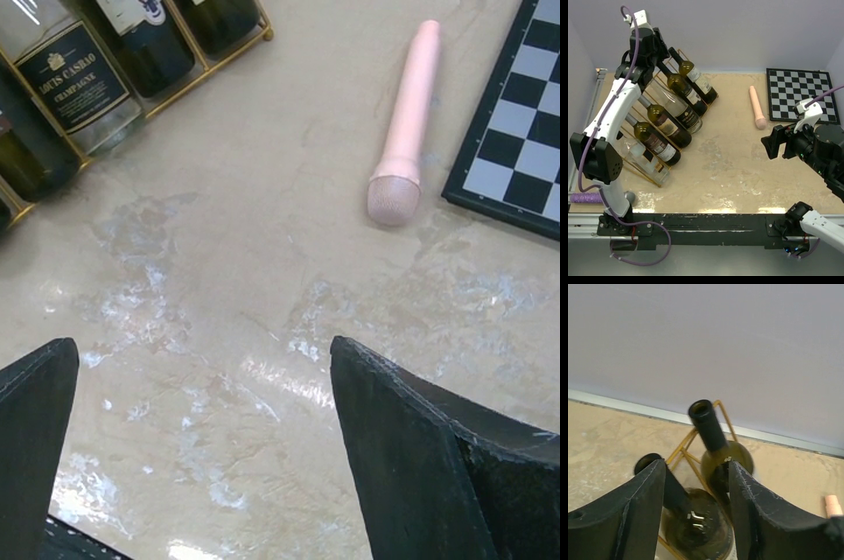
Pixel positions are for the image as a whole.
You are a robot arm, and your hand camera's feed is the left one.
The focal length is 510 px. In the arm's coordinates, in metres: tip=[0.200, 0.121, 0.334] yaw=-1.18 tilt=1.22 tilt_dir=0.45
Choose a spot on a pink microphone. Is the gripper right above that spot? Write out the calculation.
Pink microphone: pixel (405, 122)
Spot straight below the gripper: (259, 459)
Error right in the image ≈ 0.156 m
Error up in the image ≈ 0.301 m
Image right, in the arm's axes = (cos(yaw), sin(yaw)) = (cos(-1.18), sin(-1.18)) = (0.381, -0.925)
Image up, in the arm's axes = (-sin(yaw), cos(yaw)) = (0.925, 0.381)
Move = error right × image right + error up × image up = 0.156 × (0.381, -0.925) + 0.301 × (0.925, 0.381) = (0.338, -0.030) m
Goal = tip + move = (0.200, 0.121) + (0.338, -0.030) = (0.538, 0.091) m
Length of the move = √(0.338² + (-0.030)²) = 0.339 m
Lined up (within 0.02 m)? 0.339 ≥ 0.02, so no
